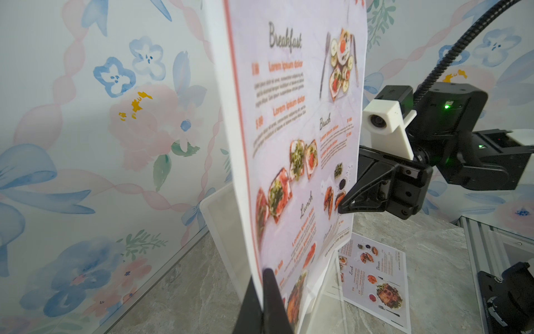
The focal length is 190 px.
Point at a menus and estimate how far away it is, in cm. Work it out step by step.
Pixel: (371, 263)
Edge pixels: (342, 285), (407, 280)
Size in the image = sqrt((407 - 342)^2 + (285 - 280)^2) = 65 px
Physical size: about 18.0 cm
Distance = focal length * physical size / size in the image = 190 * 18.0 / 65 = 52.6 cm
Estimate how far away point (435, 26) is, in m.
0.493
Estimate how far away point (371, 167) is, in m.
0.239
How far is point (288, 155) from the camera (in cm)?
10.9
